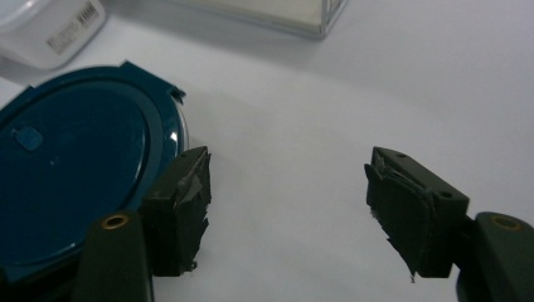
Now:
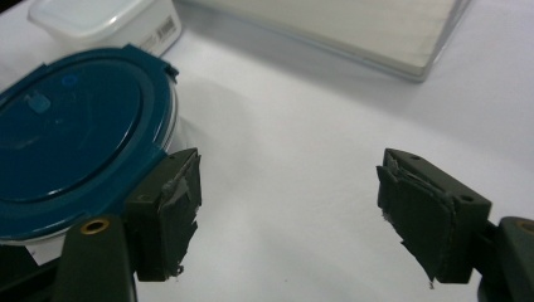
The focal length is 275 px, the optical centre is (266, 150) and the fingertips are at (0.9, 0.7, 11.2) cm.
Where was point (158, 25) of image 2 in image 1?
[77, 11]
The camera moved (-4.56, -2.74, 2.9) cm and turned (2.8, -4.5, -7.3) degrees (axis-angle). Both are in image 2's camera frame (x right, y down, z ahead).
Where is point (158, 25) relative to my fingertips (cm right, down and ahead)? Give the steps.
In image 1: (77, 11)
Lens distortion: small
Corrected for the turn = (77, 11) rotated by (-2.8, 4.5, 7.3) degrees = (128, 13)
Parallax in x = 128 - 158 = -30 px
Pixels from centre = 128 - 266 = -138 px
Depth = (focal length × move right - pixels from centre × move ahead) / parallax = (275 × (-4.56) - (-138) × 2.9) / (-30) = (-1254 - (-400.2)) / (-30) = -853.8 / (-30) = 28.5 cm
Right of the camera ≈ -11.4 cm
Down from the camera ≈ -13.1 cm
Offset = (right, down, depth) - fingertips = (-11.4, -13.1, 28.5) - (0.9, 0.7, 11.2) = (-12.3, -13.8, 17.3) cm
Between the fingers? no
